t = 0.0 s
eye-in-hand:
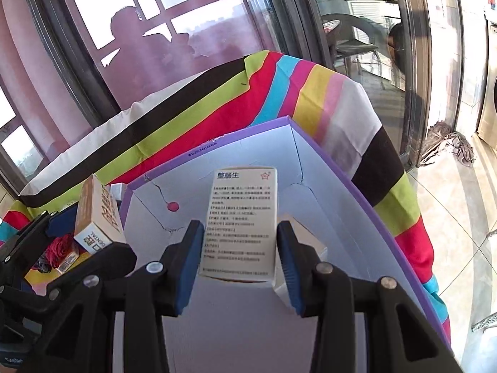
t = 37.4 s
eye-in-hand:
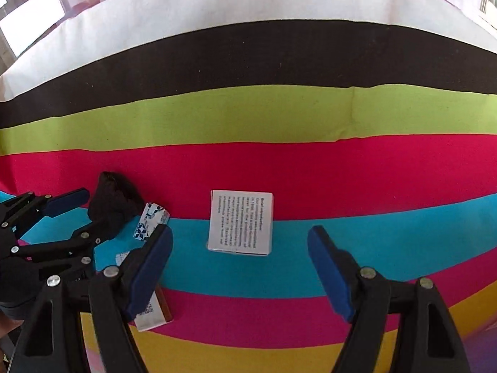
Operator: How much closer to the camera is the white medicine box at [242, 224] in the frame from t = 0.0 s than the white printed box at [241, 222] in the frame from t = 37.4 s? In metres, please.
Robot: 0.024 meters.
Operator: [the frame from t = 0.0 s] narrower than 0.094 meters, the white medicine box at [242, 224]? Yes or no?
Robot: Yes.
